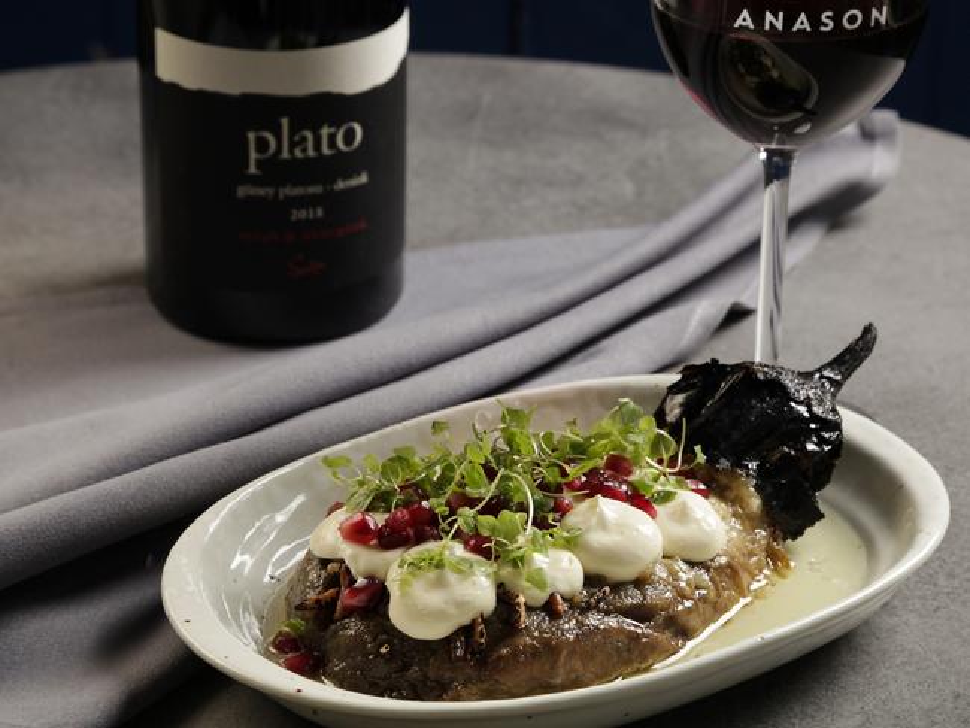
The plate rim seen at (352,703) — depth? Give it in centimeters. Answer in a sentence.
The estimated depth of the plate rim seen at (352,703) from the camera is 61.3 centimeters.
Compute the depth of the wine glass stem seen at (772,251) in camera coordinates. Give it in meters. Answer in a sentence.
The wine glass stem seen at (772,251) has a depth from the camera of 0.791 meters.
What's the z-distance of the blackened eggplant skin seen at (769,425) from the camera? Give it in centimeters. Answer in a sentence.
The distance from the camera to the blackened eggplant skin seen at (769,425) is 71.7 centimeters.
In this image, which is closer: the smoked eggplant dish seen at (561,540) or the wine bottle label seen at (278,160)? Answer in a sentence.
Weighing the smoked eggplant dish seen at (561,540) against the wine bottle label seen at (278,160) for camera distance, the nearer is the smoked eggplant dish.
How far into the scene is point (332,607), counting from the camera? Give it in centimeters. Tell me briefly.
Point (332,607) has a depth from the camera of 65.9 centimeters.
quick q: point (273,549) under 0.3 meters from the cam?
no
